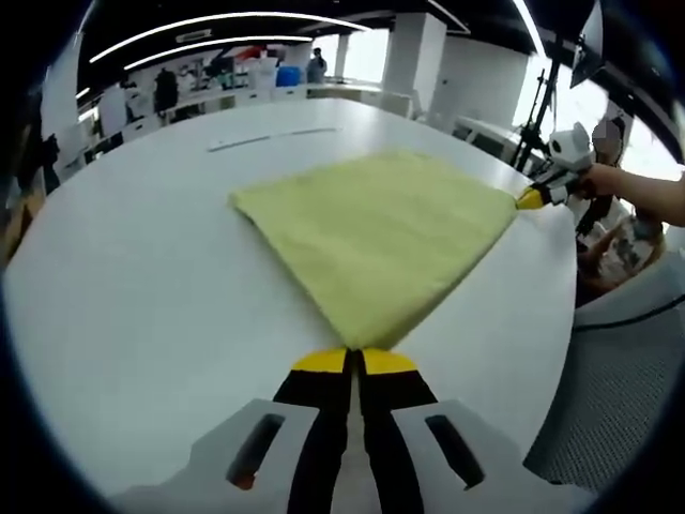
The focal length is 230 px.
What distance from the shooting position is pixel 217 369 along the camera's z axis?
0.102 m

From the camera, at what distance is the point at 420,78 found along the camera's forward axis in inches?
121.89

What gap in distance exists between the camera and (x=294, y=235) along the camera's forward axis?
0.591 ft

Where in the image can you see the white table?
(128, 290)

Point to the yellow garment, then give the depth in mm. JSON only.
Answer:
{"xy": [380, 231], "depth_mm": 197}

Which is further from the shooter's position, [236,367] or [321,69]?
[321,69]

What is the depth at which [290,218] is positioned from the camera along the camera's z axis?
19.6cm

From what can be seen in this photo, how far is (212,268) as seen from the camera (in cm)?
15.3

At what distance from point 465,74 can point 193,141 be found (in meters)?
5.186

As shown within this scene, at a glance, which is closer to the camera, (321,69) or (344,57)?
(321,69)

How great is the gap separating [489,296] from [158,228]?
1.082 feet

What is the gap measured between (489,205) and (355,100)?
114.93 inches

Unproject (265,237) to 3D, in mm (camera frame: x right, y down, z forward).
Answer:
(-73, -13, 183)

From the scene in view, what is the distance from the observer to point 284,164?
11.79 inches

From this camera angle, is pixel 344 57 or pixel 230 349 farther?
pixel 344 57

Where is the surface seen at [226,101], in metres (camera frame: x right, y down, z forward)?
(-1.340, -1.606, 1.742)

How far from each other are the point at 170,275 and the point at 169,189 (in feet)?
0.584

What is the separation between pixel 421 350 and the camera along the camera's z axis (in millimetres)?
129

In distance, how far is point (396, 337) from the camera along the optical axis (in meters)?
0.131
